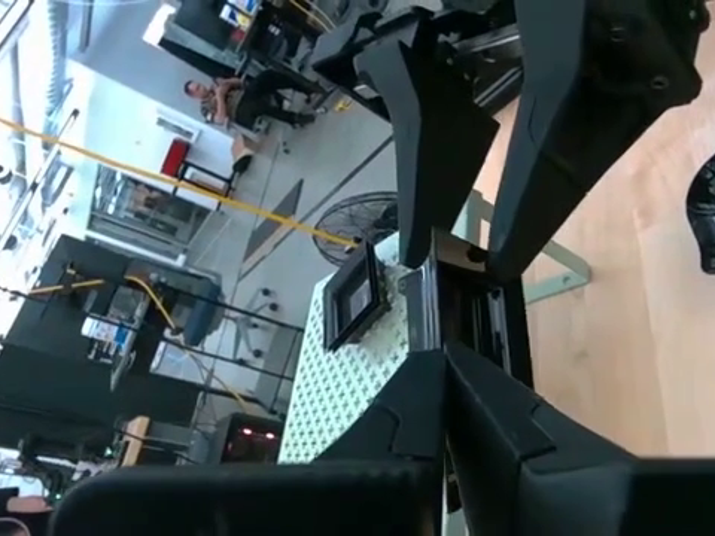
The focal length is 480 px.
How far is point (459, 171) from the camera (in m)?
0.17
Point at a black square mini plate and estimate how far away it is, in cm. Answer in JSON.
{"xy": [355, 295], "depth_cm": 33.8}
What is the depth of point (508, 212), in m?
0.13
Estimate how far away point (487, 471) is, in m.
0.07
